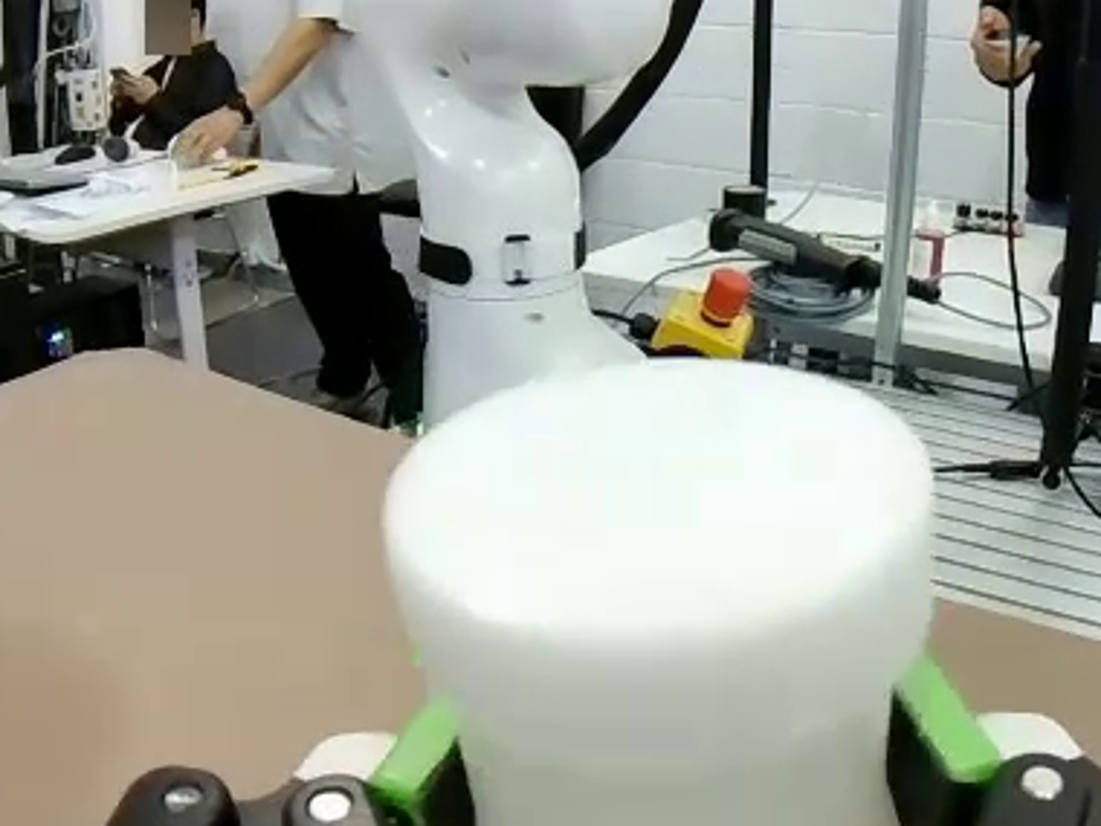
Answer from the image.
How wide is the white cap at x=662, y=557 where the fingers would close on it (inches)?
Approximately 2.3 in
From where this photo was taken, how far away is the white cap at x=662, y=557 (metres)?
Approximately 0.103 m
